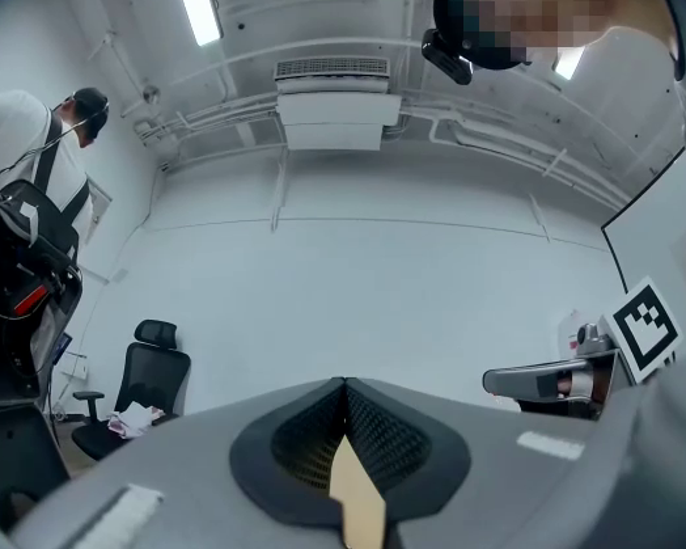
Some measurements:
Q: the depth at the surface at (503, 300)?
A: 45.7 in
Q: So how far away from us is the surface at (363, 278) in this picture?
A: 49.6 in
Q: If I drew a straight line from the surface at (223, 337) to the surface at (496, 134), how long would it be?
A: 98.5 in
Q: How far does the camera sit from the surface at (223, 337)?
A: 44.1 in
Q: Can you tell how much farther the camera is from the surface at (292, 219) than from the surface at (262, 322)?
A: 12.6 in
